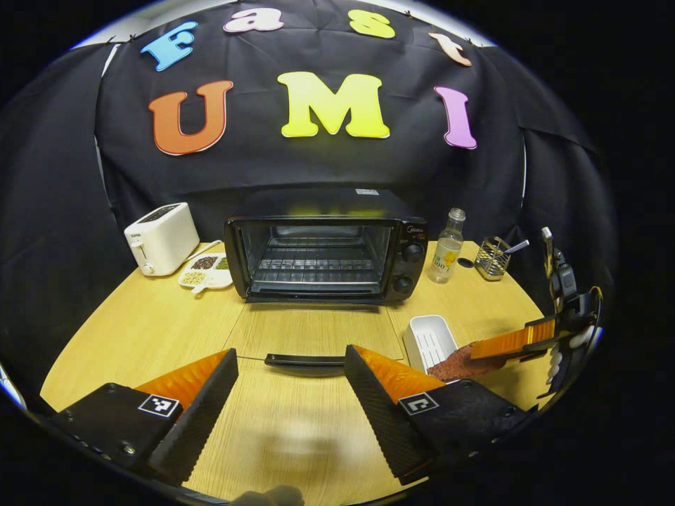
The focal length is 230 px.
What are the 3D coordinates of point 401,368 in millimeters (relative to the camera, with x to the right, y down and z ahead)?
(40, 74, 110)

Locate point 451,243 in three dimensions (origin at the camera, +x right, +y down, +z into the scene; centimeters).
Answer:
(25.8, -2.5, 45.7)

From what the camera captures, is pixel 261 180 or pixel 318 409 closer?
pixel 318 409

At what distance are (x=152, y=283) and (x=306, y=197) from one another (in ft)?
1.55

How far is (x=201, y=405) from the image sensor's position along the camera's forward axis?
0.06m

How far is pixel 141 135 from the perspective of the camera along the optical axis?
1.445 feet

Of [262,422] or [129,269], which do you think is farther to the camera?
[129,269]

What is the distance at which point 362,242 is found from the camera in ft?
1.90

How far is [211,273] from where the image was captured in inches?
18.92

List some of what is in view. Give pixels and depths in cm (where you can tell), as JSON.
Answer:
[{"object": "black electric oven", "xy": [328, 242], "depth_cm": 57.7}, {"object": "white toaster", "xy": [162, 239], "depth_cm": 42.9}, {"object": "white tray", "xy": [427, 337], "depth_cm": 35.2}, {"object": "door handle", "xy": [306, 361], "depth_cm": 27.8}, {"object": "clear bottle", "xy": [448, 249]}, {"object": "wire holder", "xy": [492, 259]}]

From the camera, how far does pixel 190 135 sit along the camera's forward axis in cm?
51.9

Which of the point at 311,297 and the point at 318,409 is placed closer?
the point at 318,409

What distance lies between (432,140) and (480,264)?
48.8 cm

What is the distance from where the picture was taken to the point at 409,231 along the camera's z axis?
349 millimetres

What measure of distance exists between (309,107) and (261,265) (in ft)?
1.91

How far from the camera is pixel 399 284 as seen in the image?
0.40m

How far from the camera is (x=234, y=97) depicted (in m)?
0.50

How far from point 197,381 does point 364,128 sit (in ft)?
2.59
